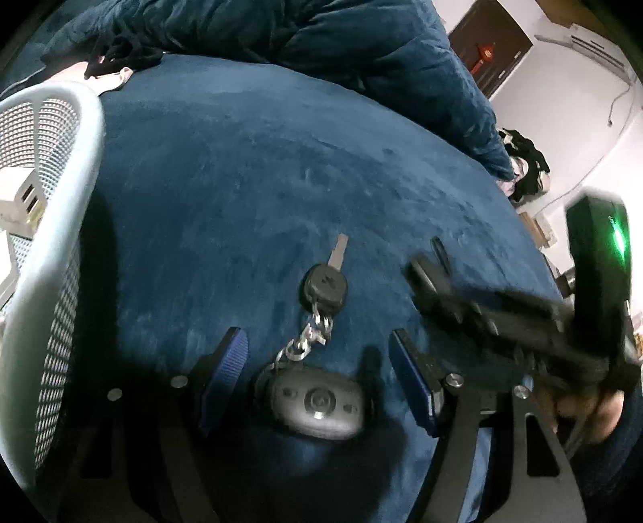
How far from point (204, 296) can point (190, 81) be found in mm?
360

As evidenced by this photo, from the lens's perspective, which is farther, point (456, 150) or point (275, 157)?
point (456, 150)

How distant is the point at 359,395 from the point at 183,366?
7.9cm

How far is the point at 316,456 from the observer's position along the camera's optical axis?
8.8 centimetres

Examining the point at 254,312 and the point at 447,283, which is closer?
the point at 254,312

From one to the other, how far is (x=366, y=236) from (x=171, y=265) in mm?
137

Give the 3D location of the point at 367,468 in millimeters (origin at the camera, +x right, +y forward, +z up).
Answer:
(23, 91, -98)

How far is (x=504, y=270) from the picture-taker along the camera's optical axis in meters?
0.273

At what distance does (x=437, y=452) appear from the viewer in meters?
0.049

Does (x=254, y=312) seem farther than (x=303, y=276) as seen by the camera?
No

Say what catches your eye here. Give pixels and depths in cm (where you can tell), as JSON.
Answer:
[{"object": "white mesh basket", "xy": [60, 225]}, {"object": "car key", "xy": [324, 283], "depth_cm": 13.3}, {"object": "grey remote fob", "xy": [319, 402], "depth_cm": 9.0}, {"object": "white adapter", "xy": [20, 200]}, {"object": "crumpled blue duvet", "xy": [281, 28]}]

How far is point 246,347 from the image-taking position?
4.05 inches

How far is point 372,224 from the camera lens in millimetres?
199

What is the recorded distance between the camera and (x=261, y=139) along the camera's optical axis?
21.1 centimetres

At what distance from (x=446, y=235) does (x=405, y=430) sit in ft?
0.683

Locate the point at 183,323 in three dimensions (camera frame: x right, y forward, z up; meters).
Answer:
(-0.063, 0.099, -0.025)

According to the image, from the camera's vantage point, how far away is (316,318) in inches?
5.06

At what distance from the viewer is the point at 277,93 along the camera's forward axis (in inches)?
12.34
